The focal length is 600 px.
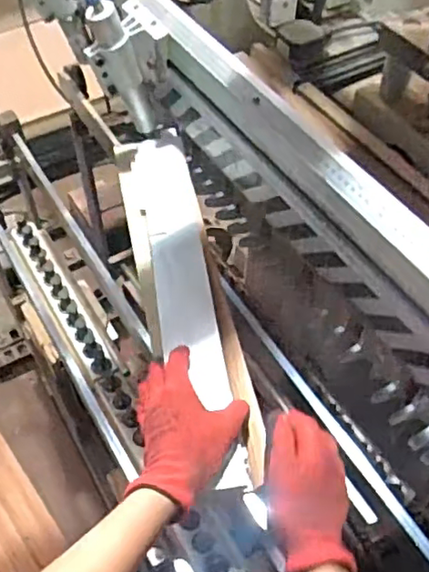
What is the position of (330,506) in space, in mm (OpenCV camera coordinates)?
(105, 202, 532)

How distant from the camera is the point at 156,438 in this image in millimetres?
549

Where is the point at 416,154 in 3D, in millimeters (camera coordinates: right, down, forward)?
(269, -173, 843)

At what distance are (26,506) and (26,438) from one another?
7.32 inches

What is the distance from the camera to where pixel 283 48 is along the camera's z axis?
968mm

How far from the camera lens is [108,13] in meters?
0.748

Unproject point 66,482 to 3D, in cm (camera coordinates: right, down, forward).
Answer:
(-32.4, 42.9, 124.0)

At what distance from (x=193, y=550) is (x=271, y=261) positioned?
1.269 feet

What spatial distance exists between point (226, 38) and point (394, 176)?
0.364 metres

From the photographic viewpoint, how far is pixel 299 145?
62.8 centimetres

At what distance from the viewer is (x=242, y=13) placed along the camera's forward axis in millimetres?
1010

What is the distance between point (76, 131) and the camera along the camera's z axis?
1135 millimetres

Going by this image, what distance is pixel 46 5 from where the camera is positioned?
36.22 inches

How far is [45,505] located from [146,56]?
0.874m

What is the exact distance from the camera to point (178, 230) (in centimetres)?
77.5

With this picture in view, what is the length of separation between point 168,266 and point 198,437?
269 millimetres

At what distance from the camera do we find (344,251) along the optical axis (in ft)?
1.992

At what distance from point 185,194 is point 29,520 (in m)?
0.725
